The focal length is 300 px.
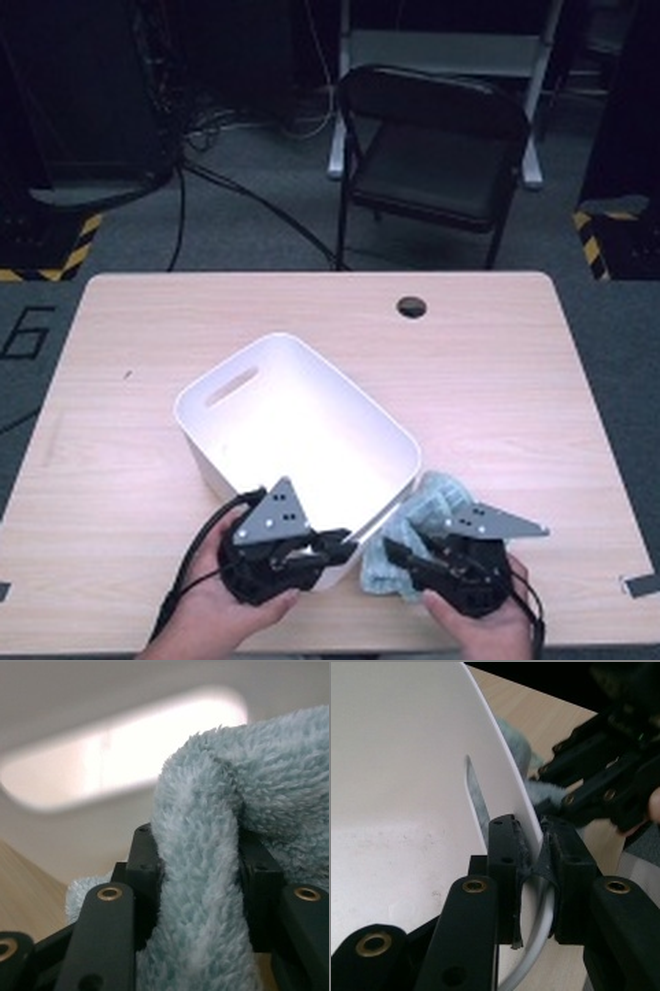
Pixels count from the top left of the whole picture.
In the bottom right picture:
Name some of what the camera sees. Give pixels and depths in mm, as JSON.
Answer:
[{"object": "white bin", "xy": [349, 799], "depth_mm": 247}]

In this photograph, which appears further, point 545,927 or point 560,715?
point 560,715

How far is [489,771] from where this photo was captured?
0.522ft

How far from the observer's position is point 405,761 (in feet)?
0.750

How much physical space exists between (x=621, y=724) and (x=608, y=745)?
16mm

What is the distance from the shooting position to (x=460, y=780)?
21.2 centimetres

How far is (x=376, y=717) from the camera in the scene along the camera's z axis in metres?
0.211

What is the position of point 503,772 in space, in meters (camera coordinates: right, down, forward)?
(0.003, -0.024, 0.133)

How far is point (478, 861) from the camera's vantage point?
9.3cm

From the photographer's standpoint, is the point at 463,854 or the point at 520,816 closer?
the point at 520,816

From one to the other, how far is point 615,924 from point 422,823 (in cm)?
21.3

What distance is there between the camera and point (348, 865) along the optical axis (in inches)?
9.34

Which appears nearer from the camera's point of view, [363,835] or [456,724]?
[456,724]

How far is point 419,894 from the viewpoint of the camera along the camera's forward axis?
0.228m

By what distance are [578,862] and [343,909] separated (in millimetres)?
200

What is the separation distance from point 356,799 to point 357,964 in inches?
8.58

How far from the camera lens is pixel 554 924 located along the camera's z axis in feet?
0.265

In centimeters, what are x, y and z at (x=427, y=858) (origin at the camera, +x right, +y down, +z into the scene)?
(-5.5, 2.6, 24.2)
